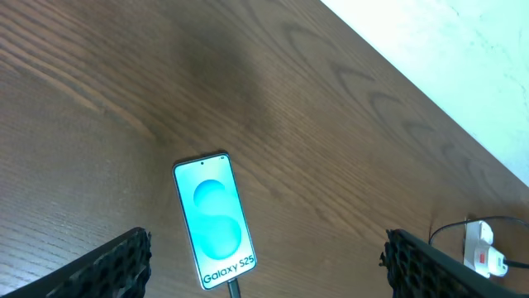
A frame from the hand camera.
**From the tips of the fingers, how far forward along the approach axis is the phone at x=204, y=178? A rough figure will do.**
20cm

**Is the phone sitting left or right of the fingertips?**
left

